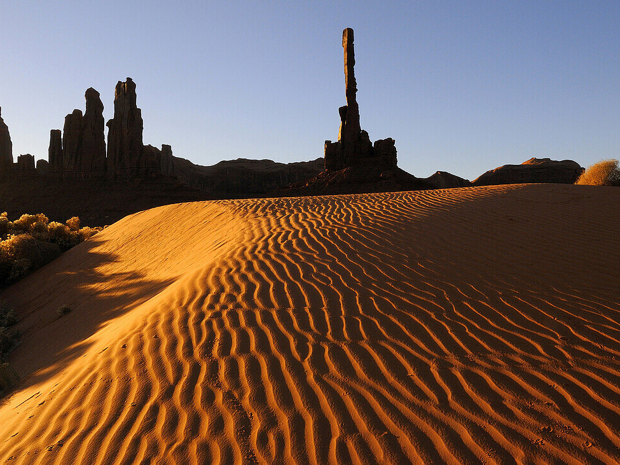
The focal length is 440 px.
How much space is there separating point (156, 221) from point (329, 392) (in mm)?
10924

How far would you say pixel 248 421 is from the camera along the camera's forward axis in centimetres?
309

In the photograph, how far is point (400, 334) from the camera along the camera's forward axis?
4.18m

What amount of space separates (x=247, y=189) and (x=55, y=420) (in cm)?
5708

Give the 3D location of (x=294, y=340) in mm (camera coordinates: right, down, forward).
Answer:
(-151, 1020, 4124)

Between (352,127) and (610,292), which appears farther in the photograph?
(352,127)

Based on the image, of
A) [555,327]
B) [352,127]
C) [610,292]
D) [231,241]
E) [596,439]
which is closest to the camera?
[596,439]

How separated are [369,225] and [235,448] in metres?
5.89

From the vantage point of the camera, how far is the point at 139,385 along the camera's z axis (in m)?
3.63

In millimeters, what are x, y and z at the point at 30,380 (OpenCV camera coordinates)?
(-3027, 1602, 4702)

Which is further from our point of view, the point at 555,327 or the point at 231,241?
the point at 231,241

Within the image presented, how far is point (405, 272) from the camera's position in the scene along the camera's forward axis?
18.9ft

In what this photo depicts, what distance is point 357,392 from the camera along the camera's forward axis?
3.33 meters

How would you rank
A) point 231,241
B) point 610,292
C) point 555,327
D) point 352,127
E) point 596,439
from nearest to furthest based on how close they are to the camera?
1. point 596,439
2. point 555,327
3. point 610,292
4. point 231,241
5. point 352,127

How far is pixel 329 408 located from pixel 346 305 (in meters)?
1.75

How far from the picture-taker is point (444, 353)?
3.81 metres

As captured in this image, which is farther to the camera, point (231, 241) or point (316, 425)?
point (231, 241)

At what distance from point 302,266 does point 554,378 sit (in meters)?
3.50

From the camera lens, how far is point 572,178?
4026cm

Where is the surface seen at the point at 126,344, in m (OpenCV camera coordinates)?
(-1.85, 1.13, 4.40)

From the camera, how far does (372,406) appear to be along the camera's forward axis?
3.17 m

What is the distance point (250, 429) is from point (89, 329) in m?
4.09

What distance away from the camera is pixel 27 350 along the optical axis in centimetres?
627
